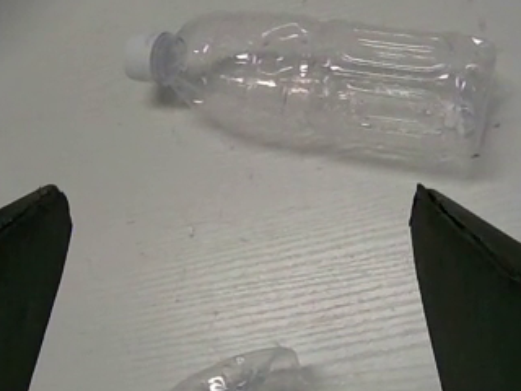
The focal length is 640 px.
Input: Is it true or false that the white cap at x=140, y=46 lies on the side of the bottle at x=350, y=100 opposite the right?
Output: true
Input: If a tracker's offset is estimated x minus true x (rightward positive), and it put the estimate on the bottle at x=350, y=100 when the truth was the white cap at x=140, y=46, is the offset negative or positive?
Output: positive
